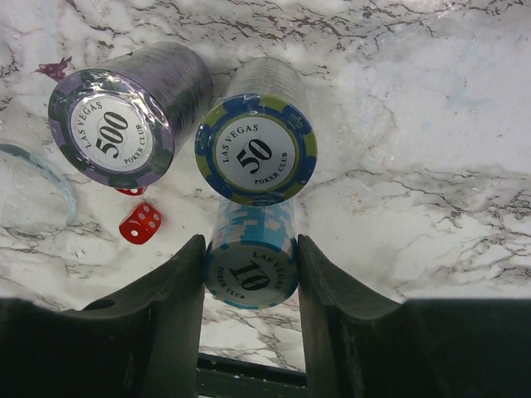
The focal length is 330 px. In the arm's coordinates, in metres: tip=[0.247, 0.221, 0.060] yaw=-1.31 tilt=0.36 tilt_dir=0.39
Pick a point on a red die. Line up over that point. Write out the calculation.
Red die: pixel (141, 225)
Where the gripper would land: (255, 243)
Gap right in the image ≈ -0.068 m
Gap up in the image ≈ -0.012 m (measured parallel to the ground, though from here the point appears above the landing spot)
Image right, in the arm's axes = (cos(yaw), sin(yaw)) = (cos(-1.31), sin(-1.31)) = (0.258, -0.966)
Image up, in the arm's axes = (-sin(yaw), cos(yaw)) = (0.966, 0.258)
Move = gap right * image right + gap up * image up = -0.068 * (0.258, -0.966) + (-0.012) * (0.966, 0.258) = (-0.029, 0.063) m
New position = tip + move = (0.247, 0.221) + (-0.029, 0.063) = (0.218, 0.284) m
Distance to move = sqrt((-0.029)^2 + 0.063^2) = 0.069 m
Lined up before the move (within 0.02 m)? 0.069 >= 0.02, so no
